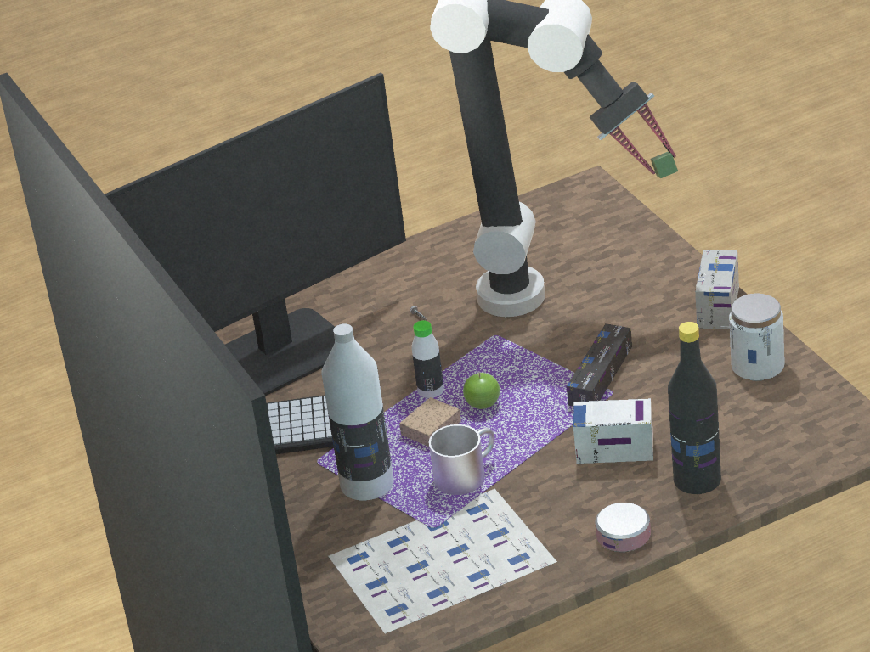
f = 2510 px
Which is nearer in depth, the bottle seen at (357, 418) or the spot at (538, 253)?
bottle seen at (357, 418)
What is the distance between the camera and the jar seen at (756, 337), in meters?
4.13
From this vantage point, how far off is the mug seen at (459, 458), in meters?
3.99
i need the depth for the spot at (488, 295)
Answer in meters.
4.41
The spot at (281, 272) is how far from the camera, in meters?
4.30
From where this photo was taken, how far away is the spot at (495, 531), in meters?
3.95
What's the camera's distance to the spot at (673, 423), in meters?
3.91
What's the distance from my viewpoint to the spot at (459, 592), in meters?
3.85
